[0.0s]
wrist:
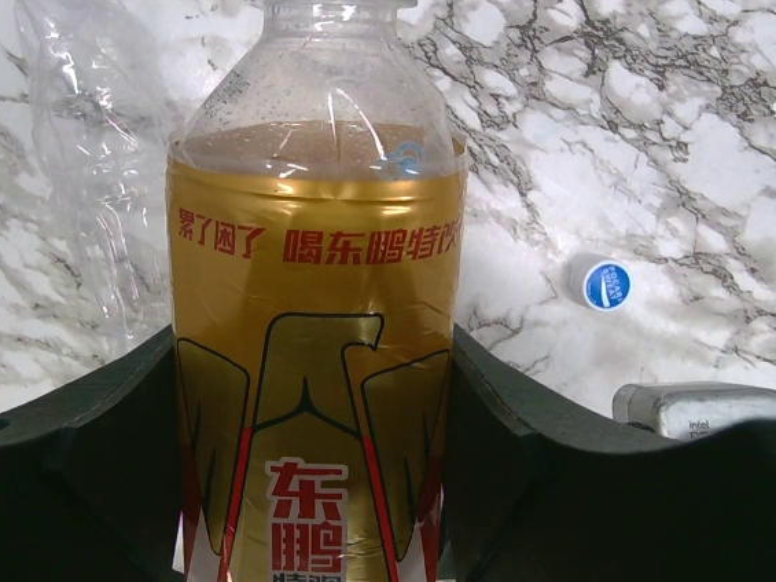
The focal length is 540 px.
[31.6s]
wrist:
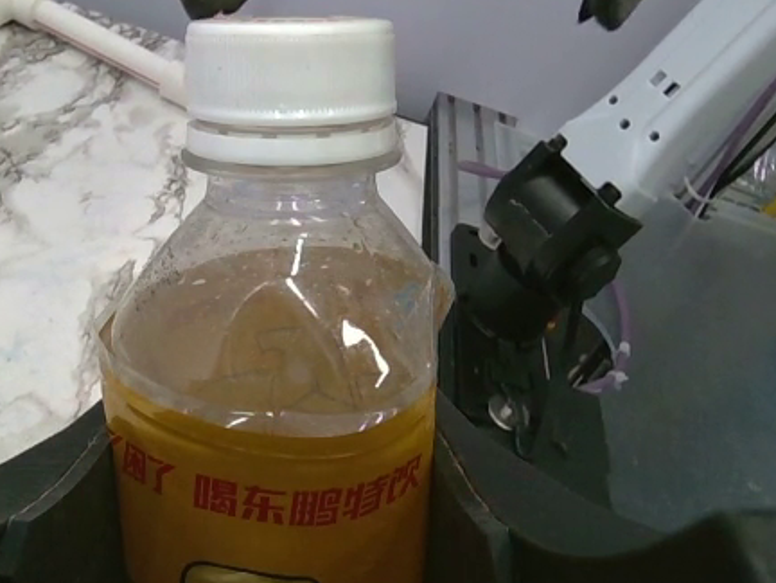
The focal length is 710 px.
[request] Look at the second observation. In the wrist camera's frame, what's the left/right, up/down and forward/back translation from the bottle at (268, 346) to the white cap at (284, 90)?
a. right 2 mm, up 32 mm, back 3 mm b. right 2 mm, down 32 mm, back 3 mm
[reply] a.
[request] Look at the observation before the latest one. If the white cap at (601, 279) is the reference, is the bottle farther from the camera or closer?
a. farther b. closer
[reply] b.
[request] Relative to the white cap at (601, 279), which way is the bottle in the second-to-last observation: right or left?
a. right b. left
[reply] b.
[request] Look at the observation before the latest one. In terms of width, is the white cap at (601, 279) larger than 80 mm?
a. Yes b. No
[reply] b.
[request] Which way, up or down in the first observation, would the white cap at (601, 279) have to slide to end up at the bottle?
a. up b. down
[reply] a.
